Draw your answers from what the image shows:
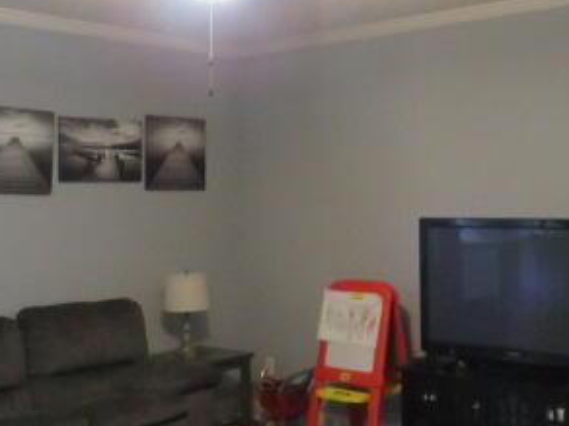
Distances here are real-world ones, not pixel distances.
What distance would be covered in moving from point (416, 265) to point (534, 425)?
1338mm

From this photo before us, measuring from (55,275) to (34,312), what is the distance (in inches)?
14.3

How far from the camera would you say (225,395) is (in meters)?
5.60

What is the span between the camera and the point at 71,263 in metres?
5.38

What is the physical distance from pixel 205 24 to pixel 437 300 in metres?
2.23

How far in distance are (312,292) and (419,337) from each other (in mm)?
967

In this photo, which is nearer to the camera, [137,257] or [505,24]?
[505,24]

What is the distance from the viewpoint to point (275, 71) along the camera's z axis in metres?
5.99

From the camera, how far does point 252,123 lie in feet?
20.2

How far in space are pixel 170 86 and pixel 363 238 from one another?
1604mm

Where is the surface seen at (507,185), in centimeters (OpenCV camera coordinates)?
(121, -15, 479)

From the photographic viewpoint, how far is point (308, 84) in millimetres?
5786

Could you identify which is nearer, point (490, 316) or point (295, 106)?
point (490, 316)

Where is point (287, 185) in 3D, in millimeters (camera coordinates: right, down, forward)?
(24, -182, 5939)

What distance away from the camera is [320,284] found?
18.9ft

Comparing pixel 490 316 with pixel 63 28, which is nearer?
pixel 490 316

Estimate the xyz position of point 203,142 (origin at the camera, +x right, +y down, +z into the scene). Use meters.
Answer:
(-0.53, -0.47, 6.05)

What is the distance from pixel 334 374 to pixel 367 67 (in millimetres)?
1844

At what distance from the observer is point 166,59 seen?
19.2 ft

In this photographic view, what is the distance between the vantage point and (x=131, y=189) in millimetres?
5679

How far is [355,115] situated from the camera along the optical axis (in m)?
5.52
